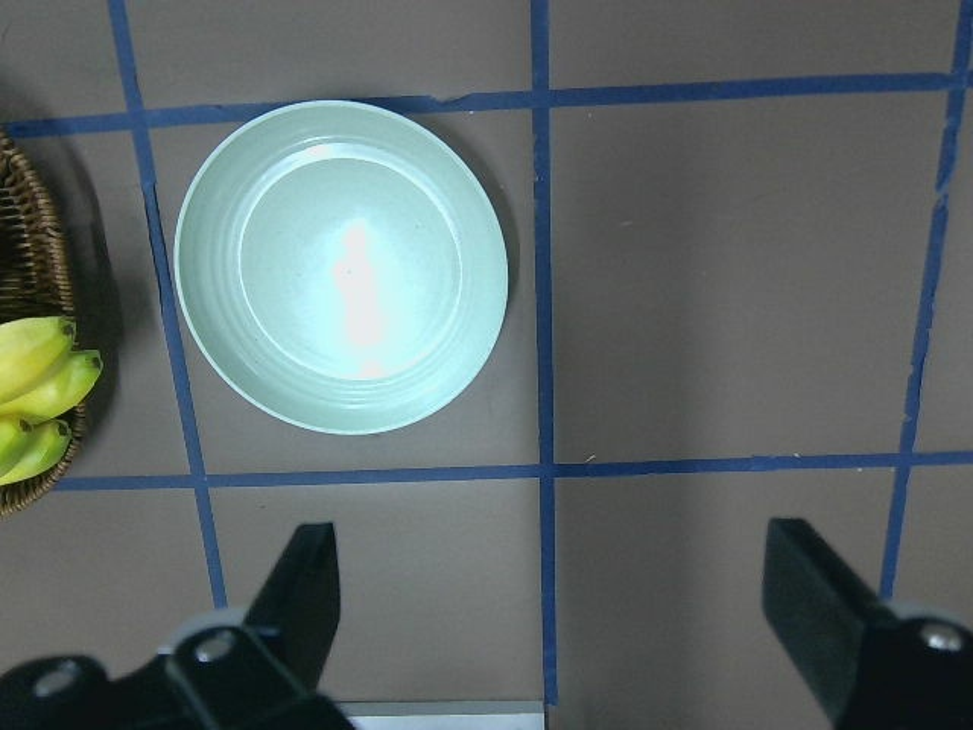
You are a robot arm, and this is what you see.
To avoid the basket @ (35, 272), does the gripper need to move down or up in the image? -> down
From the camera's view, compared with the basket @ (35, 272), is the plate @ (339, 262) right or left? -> right
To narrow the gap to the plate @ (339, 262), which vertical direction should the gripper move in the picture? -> up
